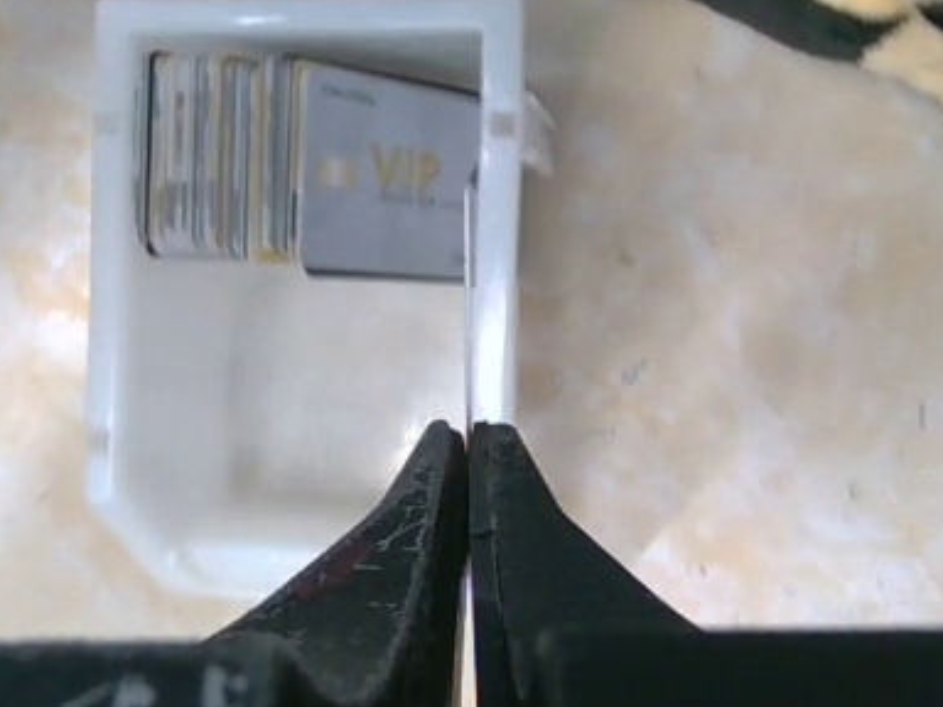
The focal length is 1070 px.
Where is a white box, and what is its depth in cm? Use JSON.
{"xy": [276, 374], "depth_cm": 36.9}
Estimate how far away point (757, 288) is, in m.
0.342
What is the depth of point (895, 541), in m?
0.336
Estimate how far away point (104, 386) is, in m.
0.295
